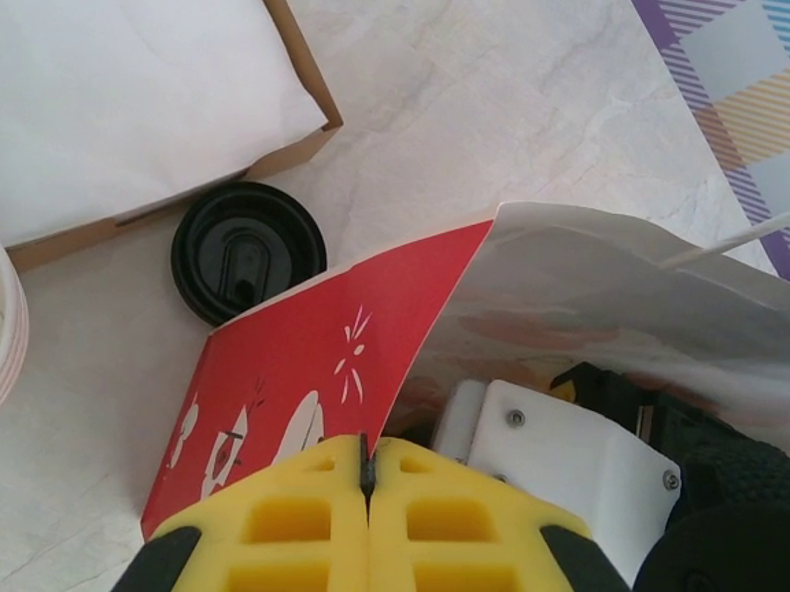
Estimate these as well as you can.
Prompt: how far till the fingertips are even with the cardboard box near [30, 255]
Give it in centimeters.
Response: 17.6 cm

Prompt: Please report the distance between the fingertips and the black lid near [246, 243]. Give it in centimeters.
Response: 24.9 cm

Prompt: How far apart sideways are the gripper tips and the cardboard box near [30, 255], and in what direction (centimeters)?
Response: left 16.9 cm

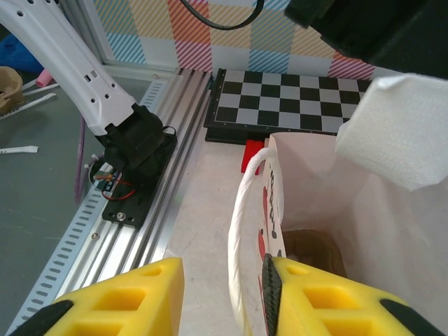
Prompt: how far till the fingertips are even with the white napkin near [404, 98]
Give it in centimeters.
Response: 3.6 cm

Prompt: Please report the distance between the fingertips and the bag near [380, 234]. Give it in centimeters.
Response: 25.3 cm

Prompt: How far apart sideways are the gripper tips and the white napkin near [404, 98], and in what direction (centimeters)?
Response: right 6.7 cm

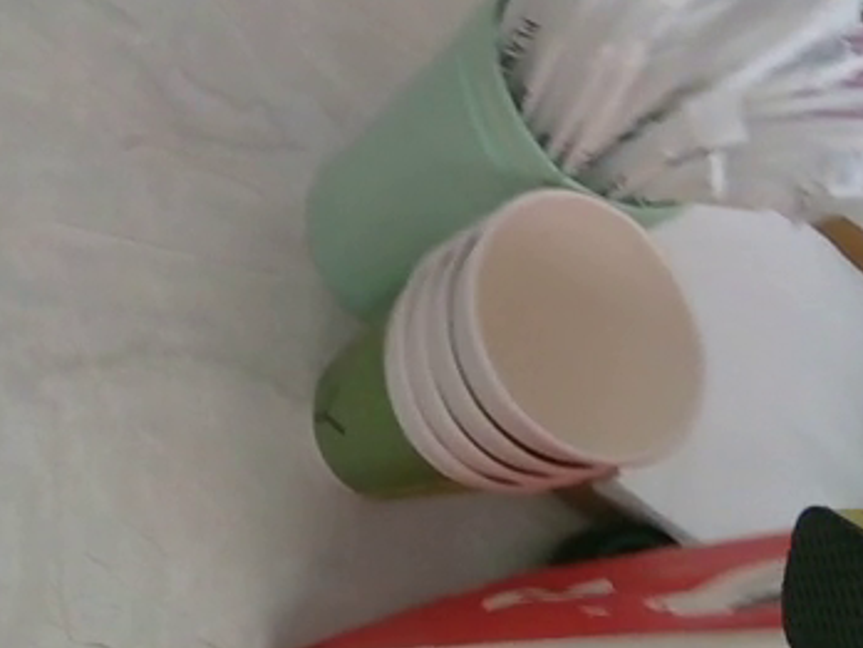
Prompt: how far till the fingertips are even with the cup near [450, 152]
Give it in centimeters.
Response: 25.7 cm

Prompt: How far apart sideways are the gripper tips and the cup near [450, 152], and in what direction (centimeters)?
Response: right 5.4 cm

